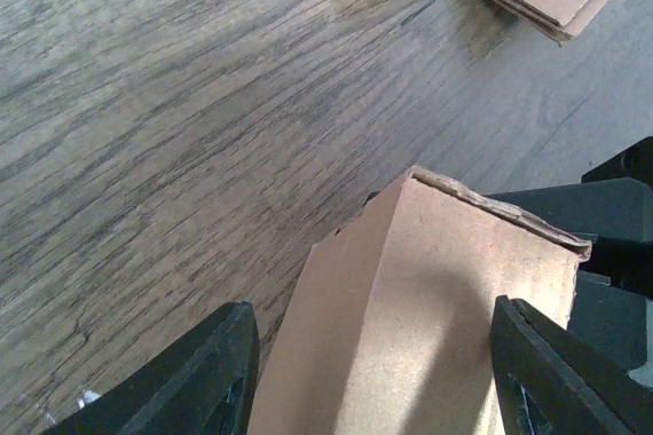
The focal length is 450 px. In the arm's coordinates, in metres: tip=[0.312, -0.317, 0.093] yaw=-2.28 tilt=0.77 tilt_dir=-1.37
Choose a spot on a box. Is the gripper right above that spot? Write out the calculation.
Box: at (380, 352)
Where the gripper would land: (374, 327)
Error right in the picture ≈ -0.001 m
Error up in the picture ≈ -0.003 m
Picture right, in the arm's axes = (cos(yaw), sin(yaw)) = (cos(-2.28), sin(-2.28)) = (-0.651, -0.759)
Picture up, in the arm's axes = (-sin(yaw), cos(yaw)) = (0.759, -0.651)
Move = error right × picture right + error up × picture up = -0.001 × (-0.651, -0.759) + (-0.003) × (0.759, -0.651) = (-0.002, 0.003) m
New position = tip + move = (0.312, -0.317) + (-0.002, 0.003) = (0.310, -0.314) m
Length of the move = √((-0.002)² + 0.003²) = 0.004 m
Lined up (within 0.02 m)? 0.004 < 0.02, so yes
